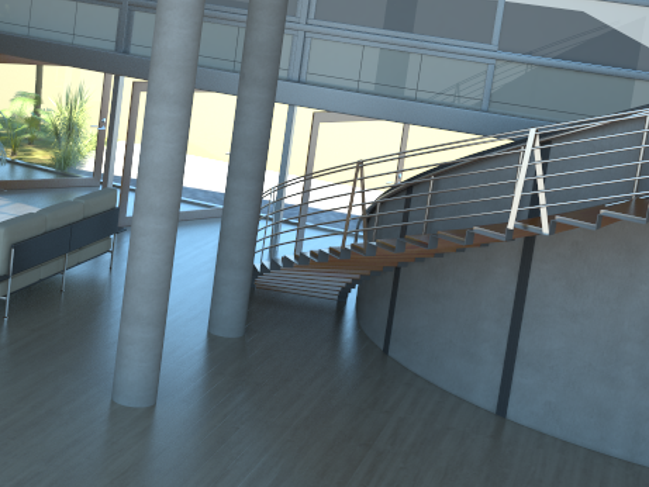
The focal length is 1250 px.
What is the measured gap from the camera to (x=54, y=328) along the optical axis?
12.1 m

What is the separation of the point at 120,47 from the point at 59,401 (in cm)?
757

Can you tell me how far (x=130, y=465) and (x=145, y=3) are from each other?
872 cm

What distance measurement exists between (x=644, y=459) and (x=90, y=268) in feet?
21.9

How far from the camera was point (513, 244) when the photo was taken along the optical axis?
37.0ft

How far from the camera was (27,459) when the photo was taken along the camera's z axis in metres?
9.13

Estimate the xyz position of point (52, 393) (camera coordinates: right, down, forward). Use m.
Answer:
(-2.27, 1.24, 10.46)

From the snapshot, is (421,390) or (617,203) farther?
(421,390)

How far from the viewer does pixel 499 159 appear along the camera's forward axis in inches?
446

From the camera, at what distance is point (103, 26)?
1683 cm

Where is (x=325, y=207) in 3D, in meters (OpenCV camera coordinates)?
(0.02, -0.47, 16.27)

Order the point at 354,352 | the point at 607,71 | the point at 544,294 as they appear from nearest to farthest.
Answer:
the point at 544,294 < the point at 354,352 < the point at 607,71

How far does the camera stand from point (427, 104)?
50.8 ft

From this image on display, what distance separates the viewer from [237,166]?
12.3 meters

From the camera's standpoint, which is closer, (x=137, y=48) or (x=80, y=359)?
(x=80, y=359)

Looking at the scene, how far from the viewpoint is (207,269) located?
49.7 ft

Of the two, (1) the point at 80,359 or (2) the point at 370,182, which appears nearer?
(1) the point at 80,359

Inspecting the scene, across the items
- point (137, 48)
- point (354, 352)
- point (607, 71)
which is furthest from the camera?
point (137, 48)

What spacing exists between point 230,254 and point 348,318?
79.8 inches

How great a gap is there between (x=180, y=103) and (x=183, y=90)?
104 millimetres

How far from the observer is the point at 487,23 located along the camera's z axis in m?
15.4

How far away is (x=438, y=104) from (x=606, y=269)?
205 inches

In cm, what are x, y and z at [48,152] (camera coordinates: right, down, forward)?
(-409, -134, 1831)
